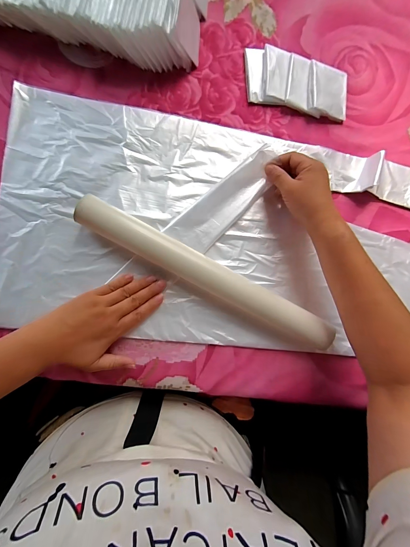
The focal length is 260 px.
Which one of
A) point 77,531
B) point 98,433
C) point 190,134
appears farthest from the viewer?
point 190,134

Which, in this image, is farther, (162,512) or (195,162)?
(195,162)

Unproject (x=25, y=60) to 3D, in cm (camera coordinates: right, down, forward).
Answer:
(-23.6, -28.0, 33.7)

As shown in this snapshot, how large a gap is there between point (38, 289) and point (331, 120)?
0.485m

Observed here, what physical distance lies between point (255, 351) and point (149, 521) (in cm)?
21.4

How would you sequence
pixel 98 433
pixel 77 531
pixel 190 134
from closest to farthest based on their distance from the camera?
pixel 77 531, pixel 98 433, pixel 190 134

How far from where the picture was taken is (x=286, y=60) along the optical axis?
0.380 m

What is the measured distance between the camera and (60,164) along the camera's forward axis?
1.092ft

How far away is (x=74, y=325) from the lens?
0.293 meters

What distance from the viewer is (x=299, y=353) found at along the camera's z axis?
367mm

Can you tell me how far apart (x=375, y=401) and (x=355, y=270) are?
0.139 meters

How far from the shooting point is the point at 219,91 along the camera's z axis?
0.374 meters

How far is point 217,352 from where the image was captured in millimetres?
352

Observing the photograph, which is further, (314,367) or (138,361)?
(314,367)

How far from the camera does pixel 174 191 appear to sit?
13.87 inches

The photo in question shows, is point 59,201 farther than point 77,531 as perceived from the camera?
Yes

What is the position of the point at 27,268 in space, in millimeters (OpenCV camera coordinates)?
(-222, -7, 321)

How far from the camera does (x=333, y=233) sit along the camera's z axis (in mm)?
303

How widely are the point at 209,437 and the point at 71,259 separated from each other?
0.302 meters

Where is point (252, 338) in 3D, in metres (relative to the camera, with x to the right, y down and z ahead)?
(0.065, 0.090, 0.353)

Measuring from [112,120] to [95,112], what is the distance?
0.026m

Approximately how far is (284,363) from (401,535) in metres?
0.192

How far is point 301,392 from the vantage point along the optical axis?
37.2 cm
